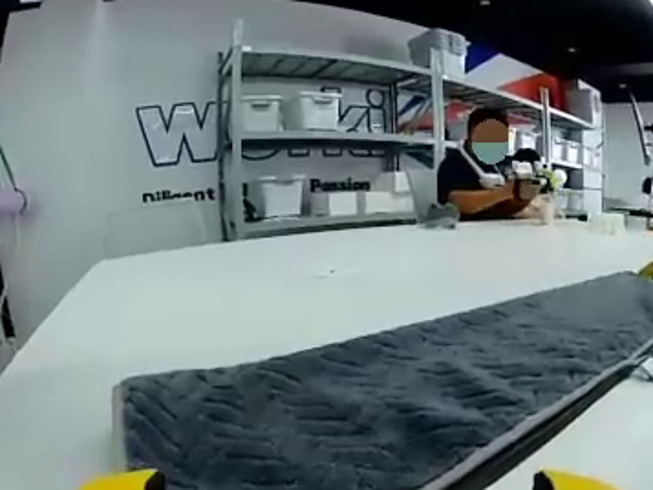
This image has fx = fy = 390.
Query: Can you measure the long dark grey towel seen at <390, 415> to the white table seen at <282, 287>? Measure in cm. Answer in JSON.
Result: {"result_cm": 39.7}
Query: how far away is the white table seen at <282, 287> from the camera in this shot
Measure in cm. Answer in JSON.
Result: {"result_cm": 58.7}
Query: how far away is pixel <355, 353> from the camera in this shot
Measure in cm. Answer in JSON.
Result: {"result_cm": 29.2}
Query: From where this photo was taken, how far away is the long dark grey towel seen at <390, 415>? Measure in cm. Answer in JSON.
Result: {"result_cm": 20.5}
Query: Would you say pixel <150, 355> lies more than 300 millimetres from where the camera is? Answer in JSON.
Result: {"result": true}
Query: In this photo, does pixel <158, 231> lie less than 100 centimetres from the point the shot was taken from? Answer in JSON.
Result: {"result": false}
